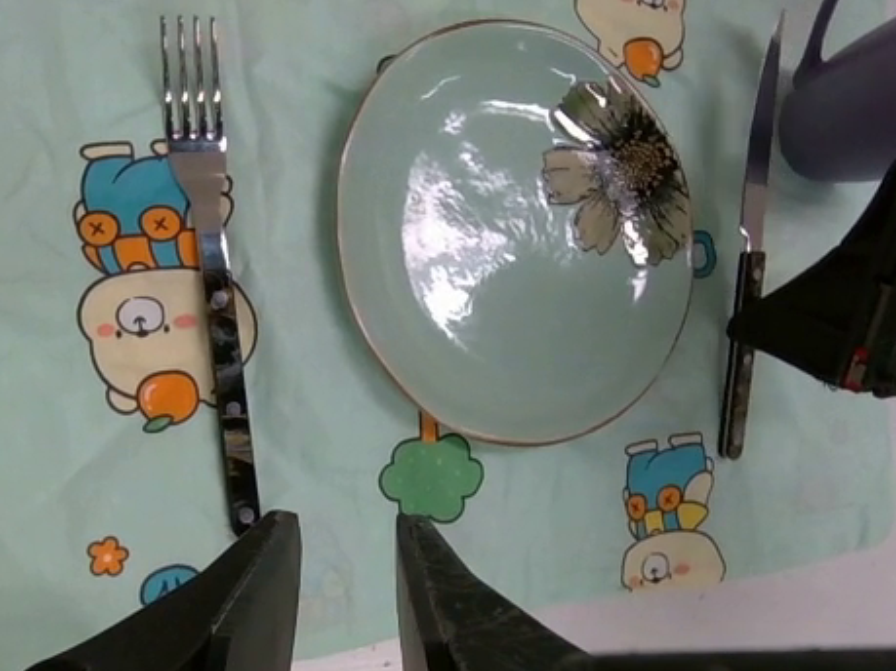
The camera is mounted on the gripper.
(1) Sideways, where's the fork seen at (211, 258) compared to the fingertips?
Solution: 6.0 centimeters left or so.
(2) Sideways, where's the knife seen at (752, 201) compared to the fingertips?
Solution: 22.4 centimeters right or so.
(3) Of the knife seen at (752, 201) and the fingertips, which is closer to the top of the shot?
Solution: The knife seen at (752, 201) is closer to the top edge than the fingertips.
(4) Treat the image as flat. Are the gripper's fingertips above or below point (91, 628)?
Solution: The gripper's fingertips appear above point (91, 628) in the image.
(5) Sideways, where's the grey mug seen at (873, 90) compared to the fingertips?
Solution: 26.1 centimeters right or so.
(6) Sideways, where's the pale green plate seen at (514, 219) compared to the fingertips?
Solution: 7.6 centimeters right or so.
